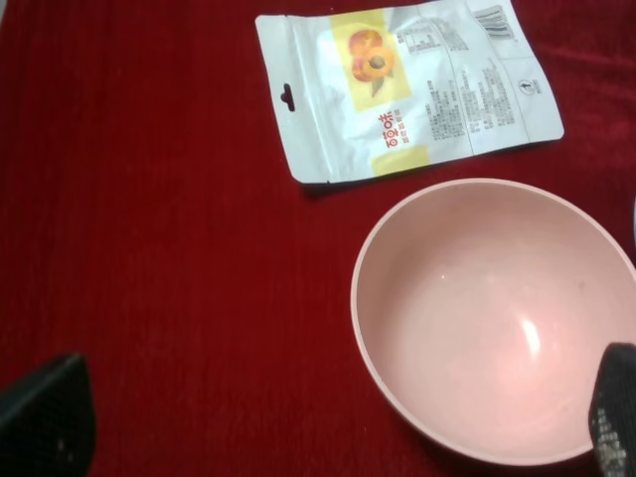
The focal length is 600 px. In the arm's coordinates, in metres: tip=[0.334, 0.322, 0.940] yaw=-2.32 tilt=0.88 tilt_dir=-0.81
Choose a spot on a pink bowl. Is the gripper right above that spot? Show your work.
Pink bowl: pixel (492, 318)
Going straight down, the gripper lands: below the image
Offset right in the image: about 0.113 m
Offset up in the image: about 0.094 m
Image right, in the arm's axes = (cos(yaw), sin(yaw)) = (cos(-2.32), sin(-2.32)) = (-0.681, -0.732)
Image up, in the arm's axes = (-sin(yaw), cos(yaw)) = (0.732, -0.681)
Move = offset right * image right + offset up * image up = 0.113 * (-0.681, -0.732) + 0.094 * (0.732, -0.681) = (-0.008, -0.147) m
Goal = tip + move = (0.334, 0.322) + (-0.008, -0.147) = (0.326, 0.175) m
Length of the move = sqrt((-0.008)^2 + (-0.147)^2) = 0.147 m
Lined up (within 0.02 m)? 0.147 >= 0.02, so no
